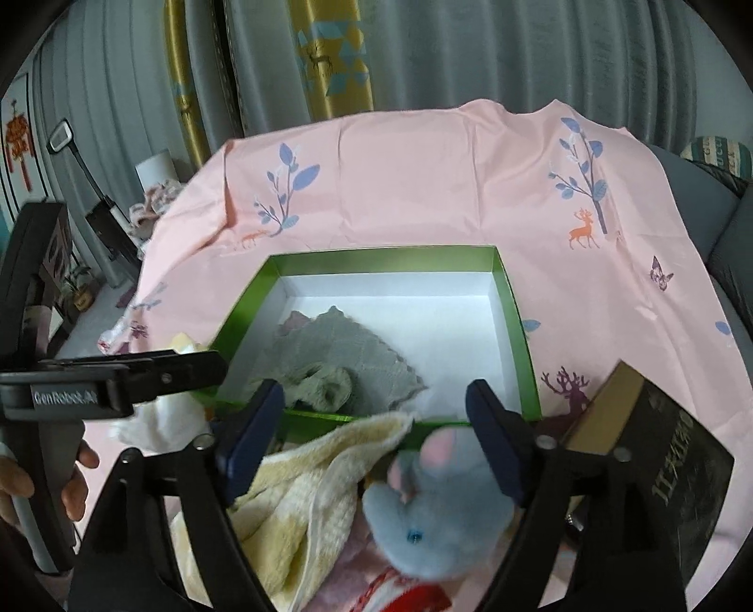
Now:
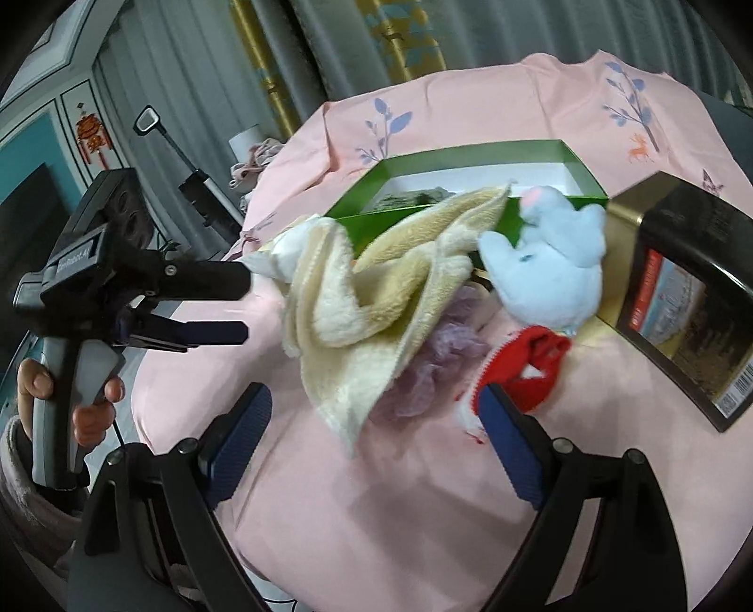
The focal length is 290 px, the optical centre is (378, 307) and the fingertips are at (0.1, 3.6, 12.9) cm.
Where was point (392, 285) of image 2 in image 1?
[270, 560]
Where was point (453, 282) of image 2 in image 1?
[330, 561]
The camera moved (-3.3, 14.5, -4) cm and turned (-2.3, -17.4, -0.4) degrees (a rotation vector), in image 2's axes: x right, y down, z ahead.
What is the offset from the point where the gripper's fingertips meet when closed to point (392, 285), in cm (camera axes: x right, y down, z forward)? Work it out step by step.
Same point in image 1: (270, 560)
Lens distortion: too large to triangulate
Depth by eye ≈ 15.9 cm
Right of the camera = (x - centre x) * depth / focal length = (392 - 378) * 15.9 / 290 = 0.8 cm
Down from the camera = (y - centre y) * depth / focal length = (285 - 307) * 15.9 / 290 = -1.2 cm
Offset = (right, down, depth) - fingertips = (0.8, -1.2, 15.9) - (0.1, 3.6, 12.9) = (0.7, -4.8, 3.0) cm
Between the fingers? no
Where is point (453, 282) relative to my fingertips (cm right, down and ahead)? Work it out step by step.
Same point in image 1: (330, 561)
Lens distortion: too large to triangulate
Depth by eye ≈ 15.8 cm
Right of the camera = (x - centre x) * depth / focal length = (453 - 378) * 15.8 / 290 = 4.1 cm
Down from the camera = (y - centre y) * depth / focal length = (282 - 307) * 15.8 / 290 = -1.4 cm
Offset = (right, down, depth) - fingertips = (4.1, -1.4, 15.8) - (0.1, 3.6, 12.9) = (4.0, -5.0, 2.9) cm
Between the fingers? no
